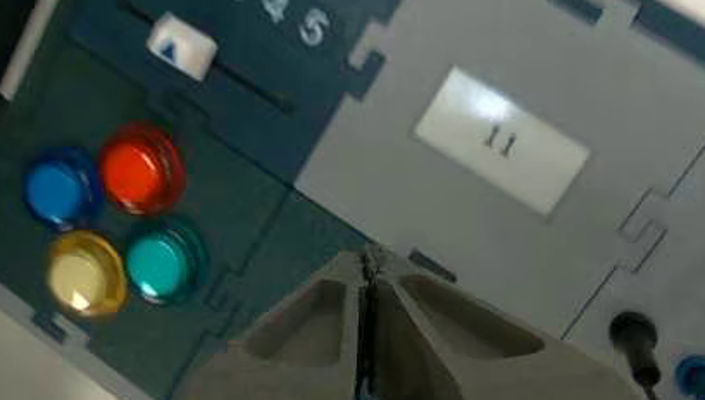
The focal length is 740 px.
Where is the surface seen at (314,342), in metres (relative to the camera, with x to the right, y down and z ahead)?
(-0.005, 0.018, 0.095)

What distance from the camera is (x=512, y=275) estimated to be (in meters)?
0.239

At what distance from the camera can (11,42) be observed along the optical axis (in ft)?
0.908

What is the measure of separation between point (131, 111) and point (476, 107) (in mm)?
121

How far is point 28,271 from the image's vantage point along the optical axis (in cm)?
28.1

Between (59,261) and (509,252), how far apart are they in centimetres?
16.0

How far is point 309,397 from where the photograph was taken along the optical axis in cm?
8.1

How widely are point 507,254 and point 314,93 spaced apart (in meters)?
0.081

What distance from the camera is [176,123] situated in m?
0.255

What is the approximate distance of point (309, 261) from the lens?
25.4cm

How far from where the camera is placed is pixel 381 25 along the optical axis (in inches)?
9.15

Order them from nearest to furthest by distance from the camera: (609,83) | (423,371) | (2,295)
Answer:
(423,371) → (609,83) → (2,295)

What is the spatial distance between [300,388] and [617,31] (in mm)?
175

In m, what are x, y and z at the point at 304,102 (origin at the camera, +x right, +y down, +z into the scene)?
(-0.016, -0.033, 0.243)

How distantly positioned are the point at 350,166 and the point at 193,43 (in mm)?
65

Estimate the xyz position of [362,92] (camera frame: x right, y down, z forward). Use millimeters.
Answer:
(3, -35, 238)

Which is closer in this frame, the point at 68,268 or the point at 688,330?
the point at 688,330

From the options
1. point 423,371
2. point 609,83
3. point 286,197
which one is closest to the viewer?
point 423,371

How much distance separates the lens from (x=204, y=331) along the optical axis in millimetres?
268

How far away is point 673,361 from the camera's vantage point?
0.233 metres

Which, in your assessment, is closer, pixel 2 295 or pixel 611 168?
pixel 611 168

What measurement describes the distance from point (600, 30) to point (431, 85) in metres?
0.053

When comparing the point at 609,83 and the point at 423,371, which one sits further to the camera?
the point at 609,83
